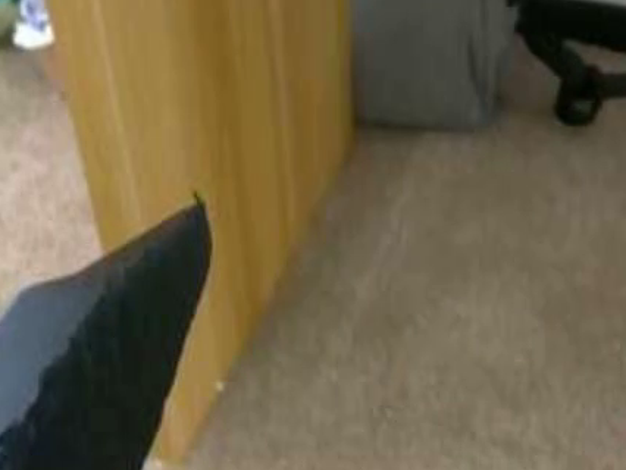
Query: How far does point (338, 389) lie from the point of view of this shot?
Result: about 24.0 in
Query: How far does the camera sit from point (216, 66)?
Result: about 21.9 in
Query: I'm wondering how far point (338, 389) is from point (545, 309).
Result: about 8.1 in
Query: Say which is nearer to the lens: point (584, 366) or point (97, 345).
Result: point (97, 345)
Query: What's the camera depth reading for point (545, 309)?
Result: about 25.7 in
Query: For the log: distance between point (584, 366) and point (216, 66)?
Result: about 14.2 in
